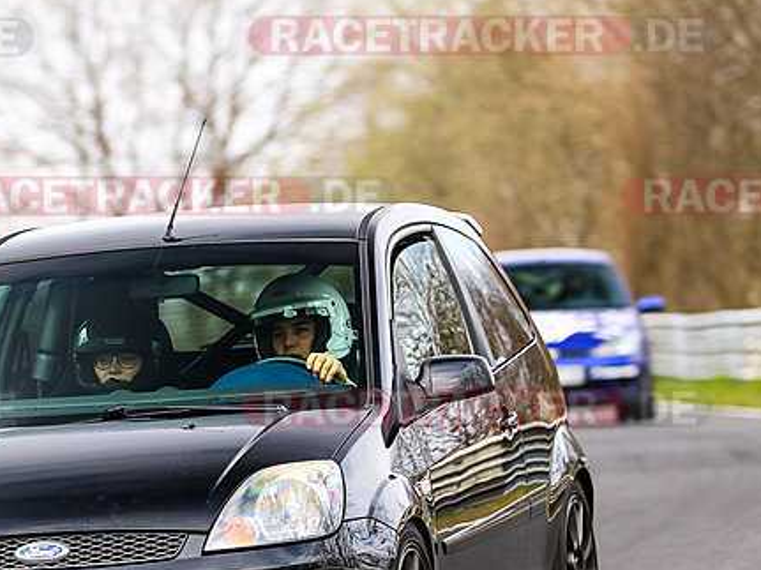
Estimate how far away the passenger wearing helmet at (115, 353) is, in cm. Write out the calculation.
Edge pixels: (72, 349), (170, 349)
Actual span ≈ 31.3 cm
Apparent span = 170 - 72 = 98 px
Focal length ≈ 5050 px
Distance from the camera = focal length * actual span / apparent span = 5050 * 31.3 / 98 = 1612.9 cm
